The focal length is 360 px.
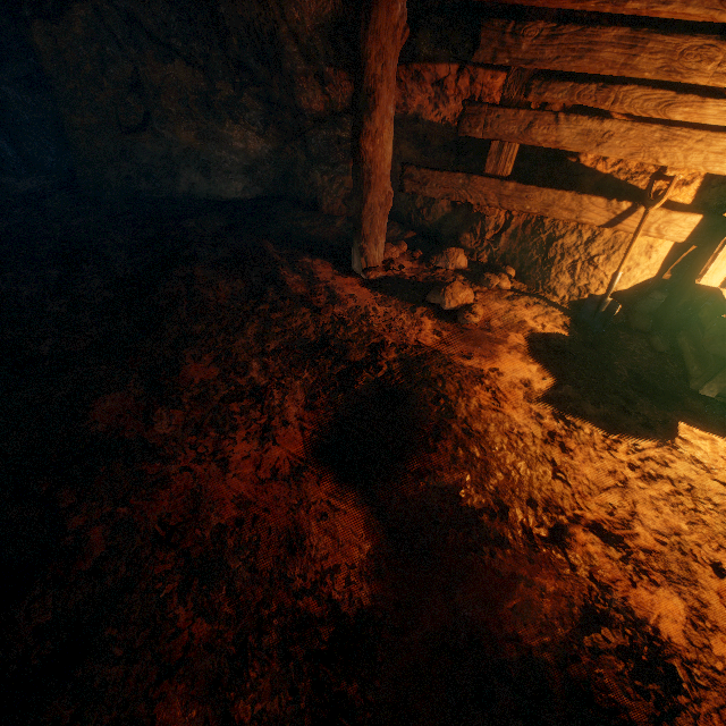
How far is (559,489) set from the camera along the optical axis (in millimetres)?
2295

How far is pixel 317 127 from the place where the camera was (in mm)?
4035

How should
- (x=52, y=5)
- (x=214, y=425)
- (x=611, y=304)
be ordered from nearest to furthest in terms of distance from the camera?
(x=214, y=425)
(x=611, y=304)
(x=52, y=5)

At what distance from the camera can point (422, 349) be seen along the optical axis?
3.23 metres

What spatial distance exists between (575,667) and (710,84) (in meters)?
3.61

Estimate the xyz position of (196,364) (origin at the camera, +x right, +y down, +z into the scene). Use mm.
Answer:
(-1355, 14, 2959)

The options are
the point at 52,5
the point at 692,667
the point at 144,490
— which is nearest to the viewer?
the point at 692,667

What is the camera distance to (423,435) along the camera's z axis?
8.08ft

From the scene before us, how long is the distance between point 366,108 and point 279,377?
2276 mm

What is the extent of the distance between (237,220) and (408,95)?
2.45m

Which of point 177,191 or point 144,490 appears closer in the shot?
point 144,490

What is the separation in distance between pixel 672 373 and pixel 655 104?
2051 mm

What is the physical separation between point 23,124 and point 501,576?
7.51m

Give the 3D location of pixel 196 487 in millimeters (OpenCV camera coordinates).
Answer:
(-1057, 790, 2309)

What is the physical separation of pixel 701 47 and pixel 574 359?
2.15 metres

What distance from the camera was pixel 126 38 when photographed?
12.9ft

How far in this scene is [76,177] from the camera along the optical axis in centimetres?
533

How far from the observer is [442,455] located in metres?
2.34

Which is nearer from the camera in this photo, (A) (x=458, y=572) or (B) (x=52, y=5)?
(A) (x=458, y=572)

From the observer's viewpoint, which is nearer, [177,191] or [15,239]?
[15,239]

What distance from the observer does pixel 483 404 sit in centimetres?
262

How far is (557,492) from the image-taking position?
7.54 ft

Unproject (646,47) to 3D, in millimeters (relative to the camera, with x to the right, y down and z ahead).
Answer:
(1872, -2089, 2400)
